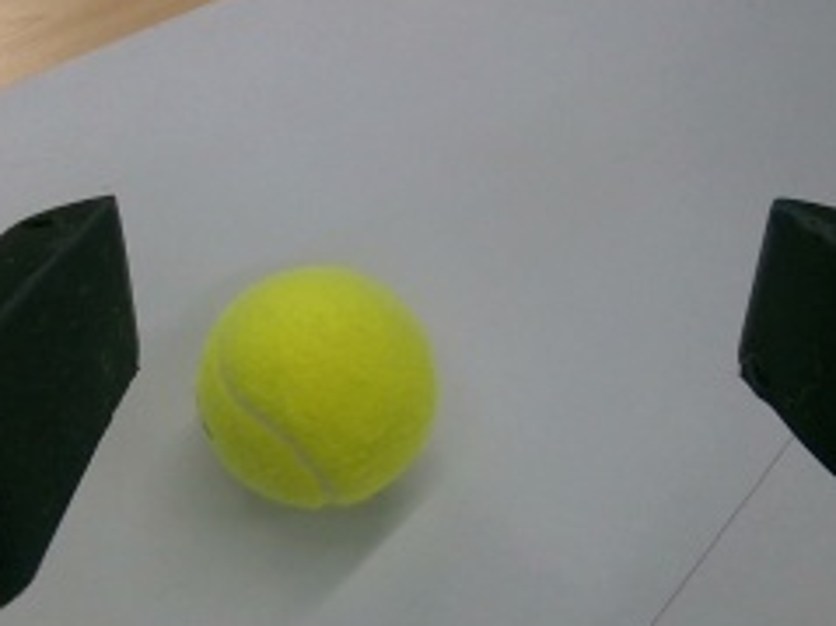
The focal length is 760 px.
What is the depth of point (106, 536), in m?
0.213
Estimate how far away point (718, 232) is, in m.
0.322
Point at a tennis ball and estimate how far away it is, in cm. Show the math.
Pixel: (320, 389)
Endpoints: (197, 405), (436, 371)
Apparent size = sqrt((436 - 197)^2 + (405 - 371)^2) = 241 px
Physical size: about 6.3 cm
Depth = focal length * physical size / apparent size = 760 * 6.3 / 241 = 19.9 cm
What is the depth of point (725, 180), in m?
0.341
